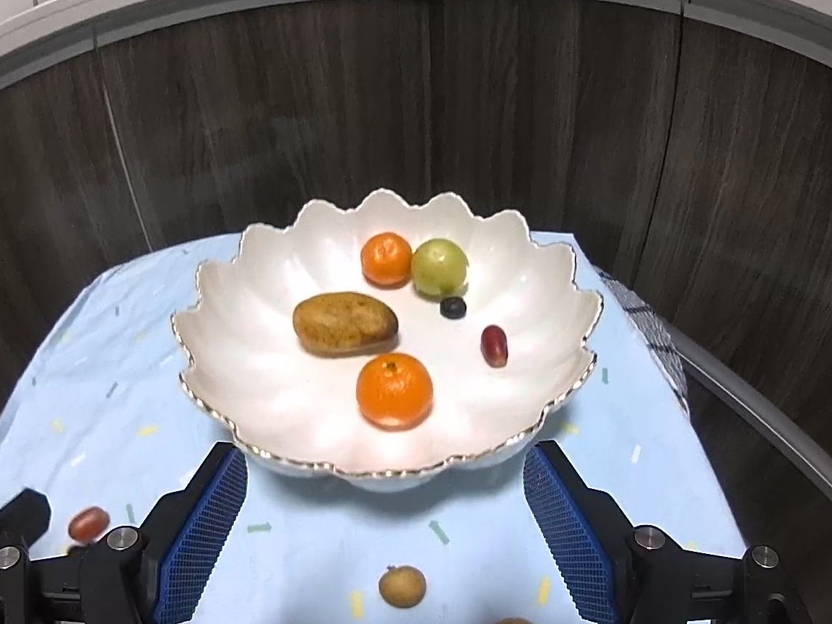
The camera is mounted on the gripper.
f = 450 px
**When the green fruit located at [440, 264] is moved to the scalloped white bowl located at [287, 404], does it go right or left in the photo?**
Left

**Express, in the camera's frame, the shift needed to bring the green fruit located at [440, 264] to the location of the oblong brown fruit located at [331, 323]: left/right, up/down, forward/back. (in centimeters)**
8.1 cm to the left; 4.7 cm down; 4.0 cm back

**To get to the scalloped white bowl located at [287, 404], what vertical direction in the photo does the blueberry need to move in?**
Down

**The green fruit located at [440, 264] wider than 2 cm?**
Yes

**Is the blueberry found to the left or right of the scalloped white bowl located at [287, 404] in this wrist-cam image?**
Right

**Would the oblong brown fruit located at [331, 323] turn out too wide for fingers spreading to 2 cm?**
Yes

